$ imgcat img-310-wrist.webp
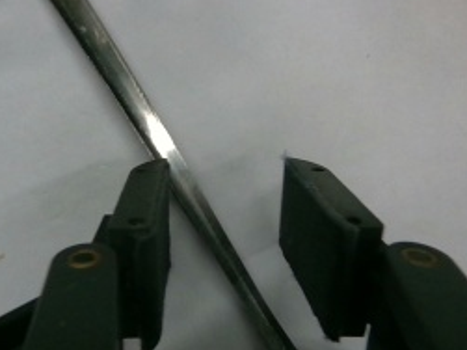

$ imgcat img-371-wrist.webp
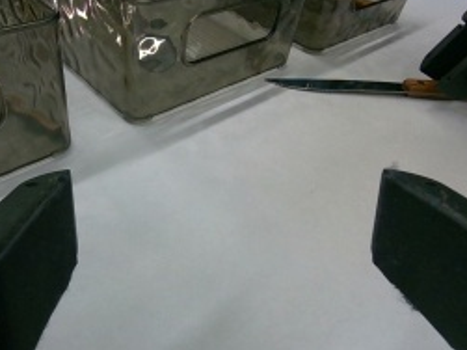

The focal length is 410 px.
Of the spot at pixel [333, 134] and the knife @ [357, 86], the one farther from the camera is the knife @ [357, 86].
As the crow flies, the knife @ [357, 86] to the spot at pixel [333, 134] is 6.9 cm.
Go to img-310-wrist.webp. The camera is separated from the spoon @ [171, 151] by 11.4 cm.
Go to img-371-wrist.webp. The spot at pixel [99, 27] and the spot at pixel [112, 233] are 11.7 cm apart.
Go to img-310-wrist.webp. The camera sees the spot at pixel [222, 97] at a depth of 11.9 cm.
